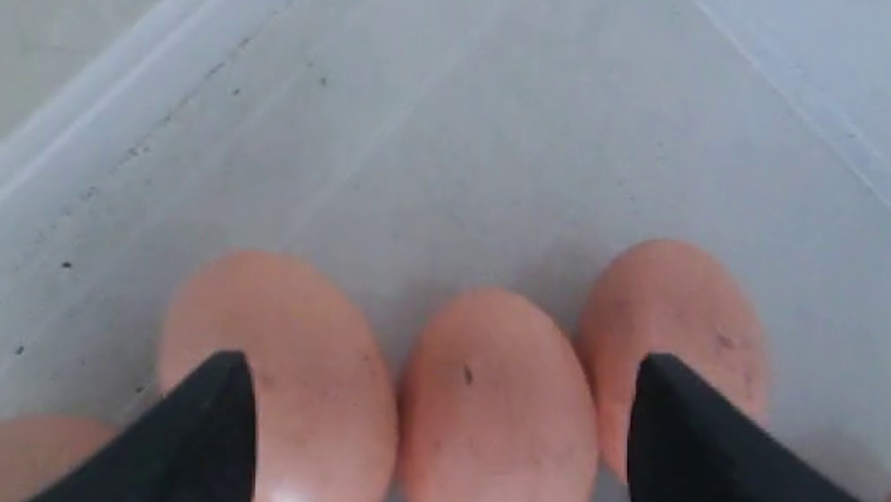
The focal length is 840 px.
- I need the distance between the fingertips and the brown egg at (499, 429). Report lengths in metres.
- 0.046 metres
